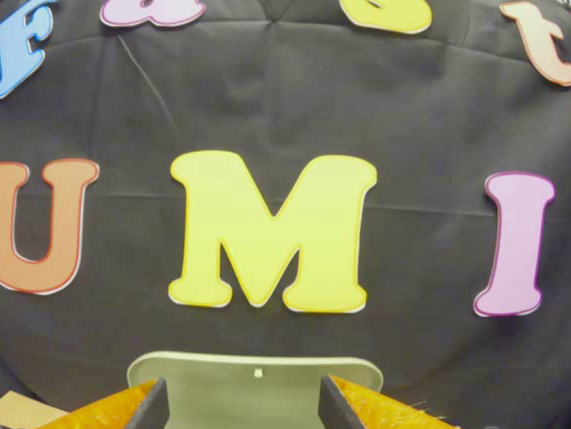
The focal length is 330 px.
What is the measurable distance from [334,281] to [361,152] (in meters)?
0.255

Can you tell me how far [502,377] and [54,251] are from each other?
1006 mm

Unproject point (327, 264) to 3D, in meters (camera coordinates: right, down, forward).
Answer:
(0.072, 0.096, 0.535)

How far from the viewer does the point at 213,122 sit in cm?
52.7

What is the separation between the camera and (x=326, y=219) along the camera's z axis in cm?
53.4

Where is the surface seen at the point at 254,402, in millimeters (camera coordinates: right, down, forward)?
(-19, 155, 196)

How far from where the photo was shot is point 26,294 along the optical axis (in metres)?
0.475

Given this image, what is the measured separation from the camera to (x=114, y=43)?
1.624 feet

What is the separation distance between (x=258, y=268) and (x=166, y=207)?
20.0cm

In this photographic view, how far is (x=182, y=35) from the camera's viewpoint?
507 millimetres

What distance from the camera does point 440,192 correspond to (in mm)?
515

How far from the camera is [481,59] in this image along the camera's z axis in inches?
18.85

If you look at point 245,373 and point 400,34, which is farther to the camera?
point 400,34

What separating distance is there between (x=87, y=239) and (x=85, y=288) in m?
0.108

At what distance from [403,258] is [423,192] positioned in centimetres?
13.5

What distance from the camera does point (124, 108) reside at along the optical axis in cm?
51.3

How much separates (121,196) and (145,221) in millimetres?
73

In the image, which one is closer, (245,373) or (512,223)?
(245,373)

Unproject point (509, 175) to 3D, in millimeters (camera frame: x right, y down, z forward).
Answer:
(417, -94, 478)

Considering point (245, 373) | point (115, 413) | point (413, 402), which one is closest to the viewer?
point (115, 413)

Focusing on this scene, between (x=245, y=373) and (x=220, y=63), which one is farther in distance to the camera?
(x=220, y=63)

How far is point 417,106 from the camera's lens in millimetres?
514

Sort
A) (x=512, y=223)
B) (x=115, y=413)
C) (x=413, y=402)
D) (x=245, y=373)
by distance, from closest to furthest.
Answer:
1. (x=115, y=413)
2. (x=245, y=373)
3. (x=512, y=223)
4. (x=413, y=402)
